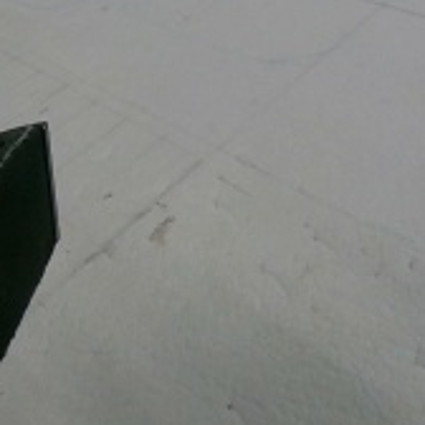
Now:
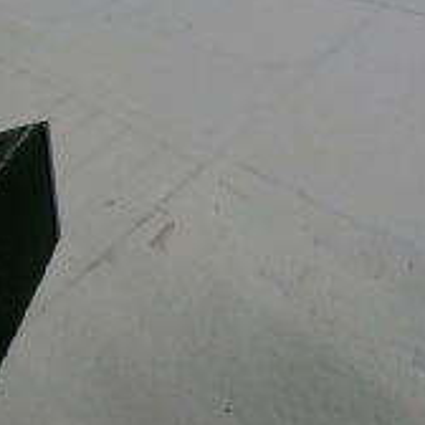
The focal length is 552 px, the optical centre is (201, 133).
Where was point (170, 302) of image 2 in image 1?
[170, 296]
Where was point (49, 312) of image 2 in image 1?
[45, 305]
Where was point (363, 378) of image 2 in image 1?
[365, 376]
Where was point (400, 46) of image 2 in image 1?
[399, 46]
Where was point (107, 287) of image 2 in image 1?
[105, 280]
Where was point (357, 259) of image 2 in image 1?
[359, 257]
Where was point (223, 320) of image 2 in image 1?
[224, 315]
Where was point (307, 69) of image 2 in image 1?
[306, 66]
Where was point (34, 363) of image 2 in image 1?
[30, 356]
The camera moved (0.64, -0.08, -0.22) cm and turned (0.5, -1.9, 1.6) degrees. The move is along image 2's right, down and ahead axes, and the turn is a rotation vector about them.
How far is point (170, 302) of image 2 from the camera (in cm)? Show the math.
Same point in image 1: (170, 296)
Lens distortion: small
Corrected for the turn = (170, 296) rotated by (-0.5, 1.9, -1.6) degrees = (193, 302)
Shift in x = 193 − 170 = 23 px
Pixels from centre = 193 − 201 = -8 px
Depth = (focal length × move right − pixels from centre × move ahead) ÷ shift = (552 × 0.64 − (-8) × (-0.22)) ÷ 23 = (353.28 − 1.76) ÷ 23 = 351.52 ÷ 23 = 15.3 cm
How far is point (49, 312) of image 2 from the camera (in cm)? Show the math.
Same point in image 1: (45, 305)
Lens distortion: small
Corrected for the turn = (45, 305) rotated by (-0.5, 1.9, -1.6) degrees = (69, 313)
Shift in x = 69 − 49 = 20 px
Pixels from centre = 69 − 201 = -132 px
Depth = (focal length × move right − pixels from centre × move ahead) ÷ shift = (552 × 0.64 − (-132) × (-0.22)) ÷ 20 = (353.28 − 29.04) ÷ 20 = 324.24 ÷ 20 = 16.2 cm
